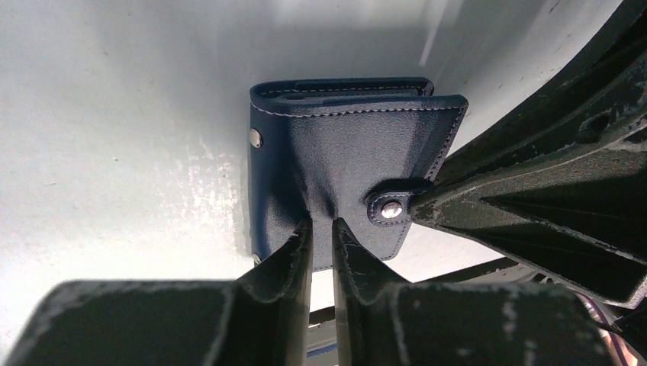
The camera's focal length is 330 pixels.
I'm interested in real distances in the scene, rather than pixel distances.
straight-line distance point [391, 158] to point [317, 158]: 0.03 meters.
point [598, 85] depth value: 0.10 meters.
point [586, 188] → point [386, 203] length: 0.07 meters.
point [317, 158] depth from viewpoint: 0.12 meters.
farther from viewpoint point [586, 188] vs point [386, 203]: Point [386, 203].
